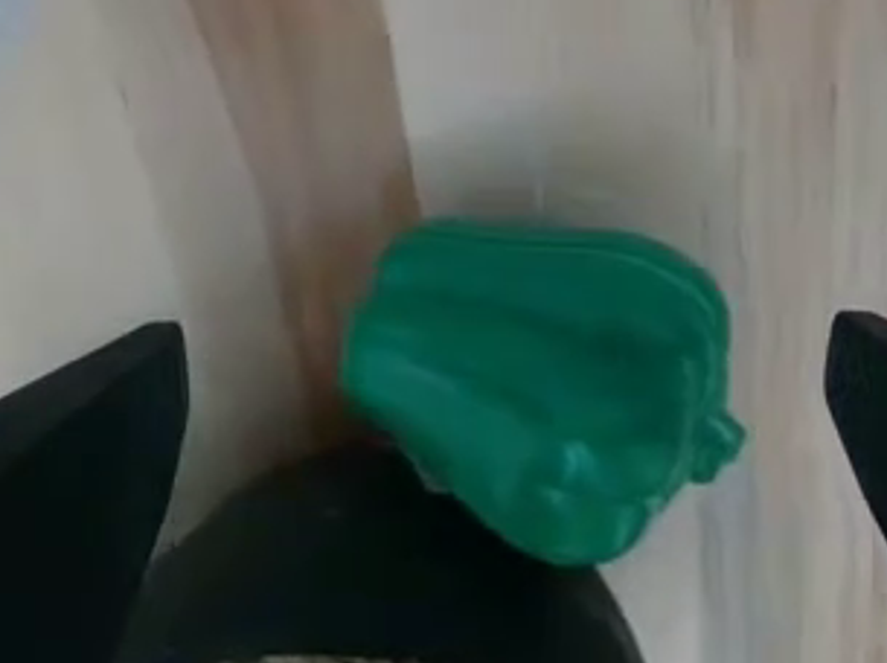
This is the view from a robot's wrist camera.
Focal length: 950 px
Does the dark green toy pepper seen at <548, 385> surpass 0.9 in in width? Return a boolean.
true
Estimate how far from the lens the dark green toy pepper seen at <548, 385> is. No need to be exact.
12 cm
